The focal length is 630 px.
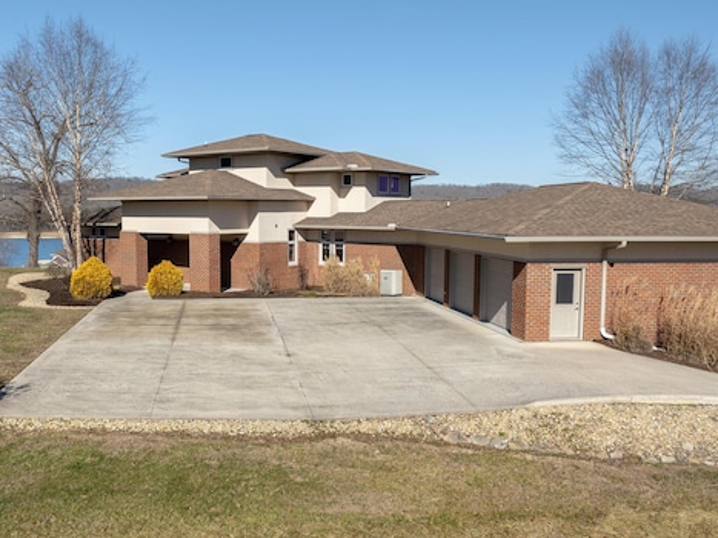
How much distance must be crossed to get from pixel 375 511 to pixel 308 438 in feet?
8.02

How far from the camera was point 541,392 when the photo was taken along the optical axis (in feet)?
38.5

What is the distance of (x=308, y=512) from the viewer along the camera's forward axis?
265 inches

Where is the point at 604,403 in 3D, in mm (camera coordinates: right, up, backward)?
(4321, -2368, -11232)

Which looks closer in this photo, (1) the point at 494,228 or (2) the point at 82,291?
(1) the point at 494,228

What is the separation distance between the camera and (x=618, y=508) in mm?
7211

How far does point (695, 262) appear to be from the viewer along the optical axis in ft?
55.5

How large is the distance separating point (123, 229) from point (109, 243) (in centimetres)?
384

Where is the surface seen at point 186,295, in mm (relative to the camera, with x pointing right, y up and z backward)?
(-6691, -1042, -24016)

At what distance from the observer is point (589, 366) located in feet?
45.7

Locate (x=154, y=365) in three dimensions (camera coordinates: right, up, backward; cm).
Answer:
(-440, -207, -1329)

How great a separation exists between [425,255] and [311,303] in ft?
17.5

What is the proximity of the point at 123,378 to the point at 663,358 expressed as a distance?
40.2 feet

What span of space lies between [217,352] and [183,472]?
714cm

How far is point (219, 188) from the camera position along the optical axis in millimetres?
25448

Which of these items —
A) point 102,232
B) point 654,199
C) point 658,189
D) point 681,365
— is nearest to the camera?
point 681,365

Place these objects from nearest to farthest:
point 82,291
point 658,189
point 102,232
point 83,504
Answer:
1. point 83,504
2. point 82,291
3. point 102,232
4. point 658,189

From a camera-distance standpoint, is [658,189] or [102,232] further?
[658,189]

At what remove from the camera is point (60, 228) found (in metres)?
34.1

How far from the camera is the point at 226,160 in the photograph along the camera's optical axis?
96.7 ft

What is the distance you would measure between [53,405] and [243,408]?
316cm

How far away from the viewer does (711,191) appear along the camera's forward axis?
36.8 metres
